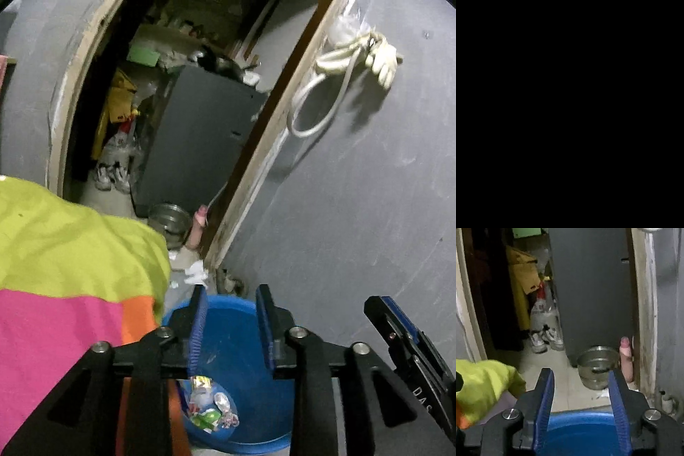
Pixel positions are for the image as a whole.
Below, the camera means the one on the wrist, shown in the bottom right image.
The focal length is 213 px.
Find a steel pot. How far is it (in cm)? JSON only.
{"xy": [597, 365], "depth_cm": 103.9}
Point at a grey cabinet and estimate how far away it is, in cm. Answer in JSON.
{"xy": [594, 282], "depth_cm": 109.3}
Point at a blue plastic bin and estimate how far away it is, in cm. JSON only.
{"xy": [580, 427], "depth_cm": 32.5}
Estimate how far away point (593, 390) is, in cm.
101.4
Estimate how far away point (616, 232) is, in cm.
103.6
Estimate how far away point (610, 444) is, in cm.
31.9
